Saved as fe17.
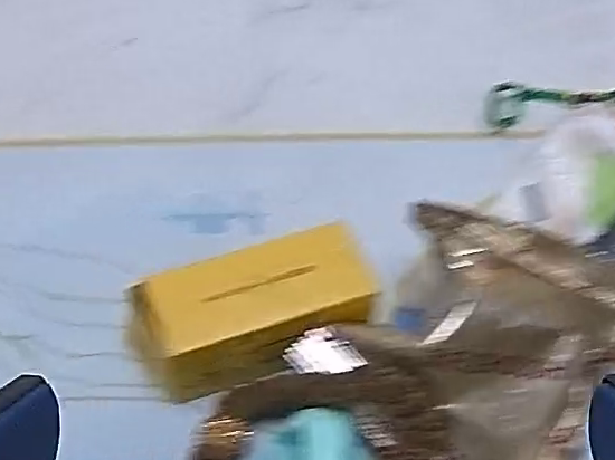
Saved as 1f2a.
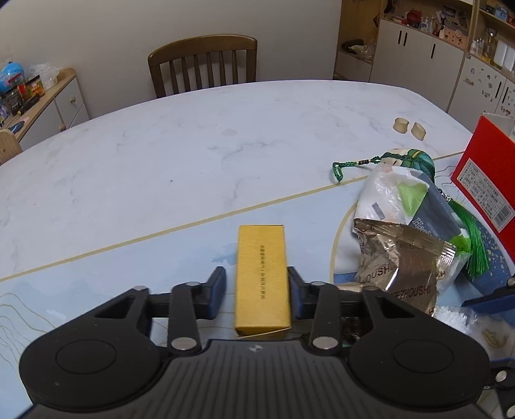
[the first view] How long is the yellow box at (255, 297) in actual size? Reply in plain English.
The object referred to as the yellow box at (255, 297) is roughly 8.1 cm long.
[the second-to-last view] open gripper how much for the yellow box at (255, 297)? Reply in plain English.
From the image, the width of the yellow box at (255, 297) is estimated at 3.8 cm.
